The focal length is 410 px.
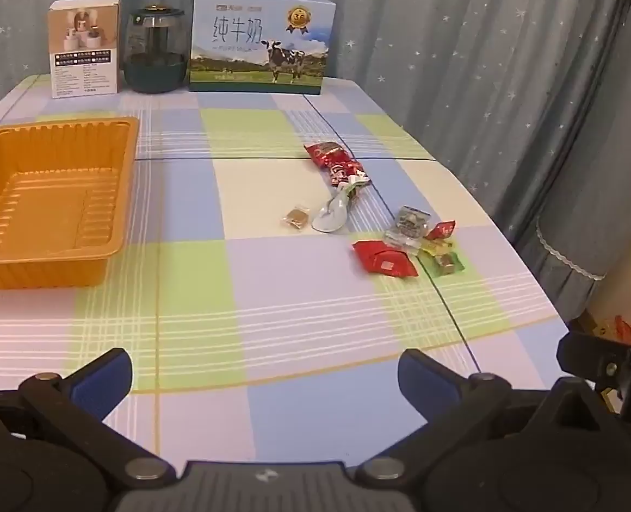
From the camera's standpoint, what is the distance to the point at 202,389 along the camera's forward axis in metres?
0.295

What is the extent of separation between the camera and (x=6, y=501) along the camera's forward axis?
0.039 metres

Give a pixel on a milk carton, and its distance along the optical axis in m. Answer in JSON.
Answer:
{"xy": [261, 43], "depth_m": 0.696}

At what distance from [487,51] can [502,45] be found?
0.059m

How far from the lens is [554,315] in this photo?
1.453ft

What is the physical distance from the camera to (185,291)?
36.3cm

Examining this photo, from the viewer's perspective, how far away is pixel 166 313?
1.114 feet

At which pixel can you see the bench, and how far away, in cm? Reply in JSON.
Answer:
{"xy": [254, 301], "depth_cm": 37.3}

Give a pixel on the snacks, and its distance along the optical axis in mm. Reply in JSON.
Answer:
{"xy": [412, 222], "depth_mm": 484}

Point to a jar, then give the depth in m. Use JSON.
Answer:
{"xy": [156, 50], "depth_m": 0.638}

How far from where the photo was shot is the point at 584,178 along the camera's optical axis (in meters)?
1.143

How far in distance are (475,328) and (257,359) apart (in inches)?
9.12

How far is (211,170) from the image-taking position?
1.715 feet

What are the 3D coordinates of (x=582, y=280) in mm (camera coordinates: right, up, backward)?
(1018, -93, -1291)

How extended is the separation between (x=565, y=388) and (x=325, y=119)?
0.696m

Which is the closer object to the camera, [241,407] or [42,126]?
[241,407]

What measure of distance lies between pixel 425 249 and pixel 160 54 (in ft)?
1.899

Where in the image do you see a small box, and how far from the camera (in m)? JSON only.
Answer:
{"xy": [84, 48], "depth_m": 0.580}

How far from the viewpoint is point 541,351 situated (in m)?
0.396

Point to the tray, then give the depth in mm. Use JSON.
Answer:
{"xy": [26, 203], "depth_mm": 398}

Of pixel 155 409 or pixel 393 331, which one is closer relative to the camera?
pixel 155 409

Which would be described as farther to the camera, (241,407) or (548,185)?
(548,185)

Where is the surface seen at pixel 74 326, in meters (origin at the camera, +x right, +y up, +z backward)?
(-0.207, -0.062, -0.303)
